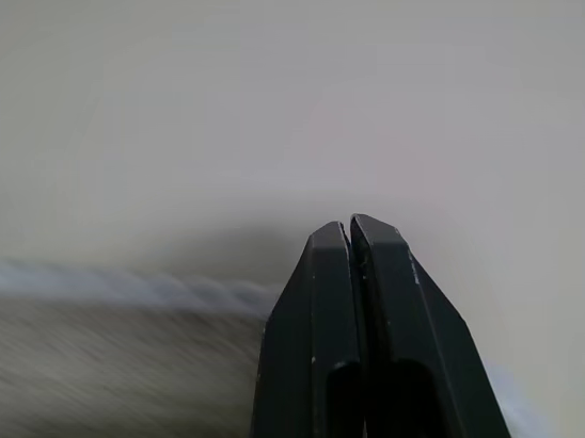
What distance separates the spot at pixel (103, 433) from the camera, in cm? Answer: 9.1 cm
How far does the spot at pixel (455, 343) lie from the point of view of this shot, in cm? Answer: 6.0 cm
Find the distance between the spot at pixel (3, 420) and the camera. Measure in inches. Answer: 3.7 in
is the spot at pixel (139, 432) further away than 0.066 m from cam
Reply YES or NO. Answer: YES
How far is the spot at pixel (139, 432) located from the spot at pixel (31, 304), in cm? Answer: 4.4 cm
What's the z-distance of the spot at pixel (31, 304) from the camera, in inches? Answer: 4.2 in
